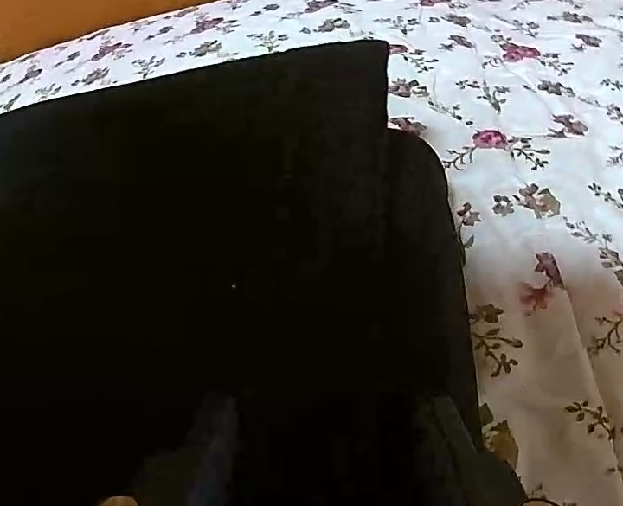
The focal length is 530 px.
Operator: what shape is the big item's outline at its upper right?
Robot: It has a sharp corner at the top, then steps down to a rounded corner.
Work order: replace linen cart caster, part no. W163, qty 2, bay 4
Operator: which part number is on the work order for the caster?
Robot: The part number is W163.
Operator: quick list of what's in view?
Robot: A large flat black item on a white floral bed cover, with an orange-brown surface at the top left and dark gripper parts along the bottom.
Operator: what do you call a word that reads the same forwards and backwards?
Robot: It's called a palindrome.
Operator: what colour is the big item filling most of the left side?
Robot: Black
Operator: Compute the depth of pixel (619, 60) in camera coordinates. [m] Return JSON.
Robot: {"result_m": 0.304}
